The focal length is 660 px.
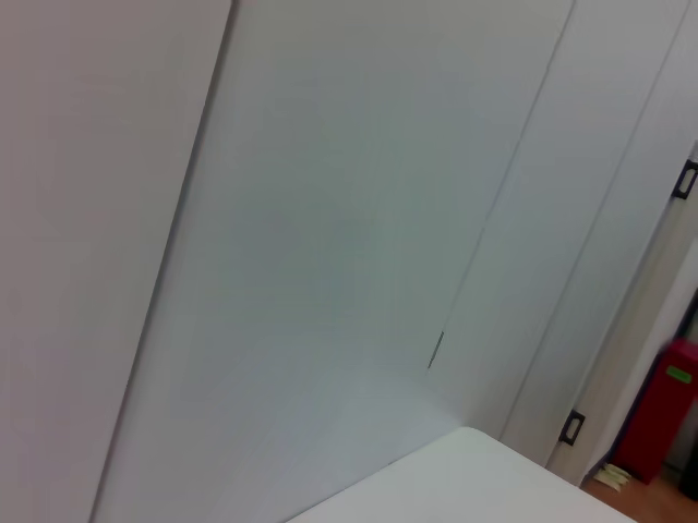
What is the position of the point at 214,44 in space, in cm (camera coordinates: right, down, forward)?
(-5.7, -9.8, 29.7)

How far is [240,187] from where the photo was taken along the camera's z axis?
34.4cm

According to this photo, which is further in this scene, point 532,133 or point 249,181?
point 532,133

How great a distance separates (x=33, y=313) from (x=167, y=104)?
0.106 meters

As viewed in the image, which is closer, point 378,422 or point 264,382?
point 264,382

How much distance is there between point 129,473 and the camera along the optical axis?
0.369 m

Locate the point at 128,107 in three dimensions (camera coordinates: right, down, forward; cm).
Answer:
(-8.9, -6.6, 27.8)

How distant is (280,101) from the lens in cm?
34.2

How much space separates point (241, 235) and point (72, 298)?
0.318ft

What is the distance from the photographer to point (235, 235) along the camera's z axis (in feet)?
1.171

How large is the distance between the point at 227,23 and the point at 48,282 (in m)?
0.137

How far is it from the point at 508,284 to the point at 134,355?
1.726 feet

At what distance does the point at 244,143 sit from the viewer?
13.17 inches

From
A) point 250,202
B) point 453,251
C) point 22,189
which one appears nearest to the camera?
point 22,189

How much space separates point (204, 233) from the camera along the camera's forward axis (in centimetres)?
33.8

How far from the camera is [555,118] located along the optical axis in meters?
0.673

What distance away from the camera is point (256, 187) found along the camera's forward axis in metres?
0.354

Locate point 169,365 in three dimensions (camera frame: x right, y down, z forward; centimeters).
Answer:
(-9.2, 5.5, 35.9)

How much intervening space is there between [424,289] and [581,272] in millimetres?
531

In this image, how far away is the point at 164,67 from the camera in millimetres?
283

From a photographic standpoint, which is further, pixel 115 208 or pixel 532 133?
pixel 532 133

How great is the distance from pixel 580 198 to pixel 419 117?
18.85 inches

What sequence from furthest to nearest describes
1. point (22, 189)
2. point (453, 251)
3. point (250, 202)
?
point (453, 251) > point (250, 202) > point (22, 189)
